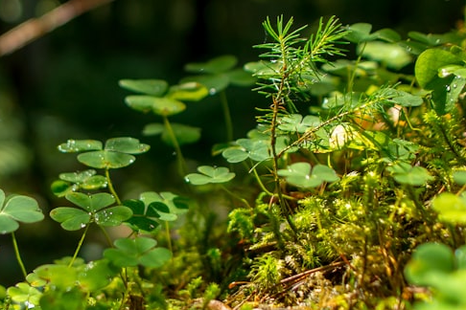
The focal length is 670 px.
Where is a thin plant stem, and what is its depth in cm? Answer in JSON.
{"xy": [176, 145], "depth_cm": 27.3}
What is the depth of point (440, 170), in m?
0.227
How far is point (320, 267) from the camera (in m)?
0.226
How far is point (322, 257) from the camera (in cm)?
22.9
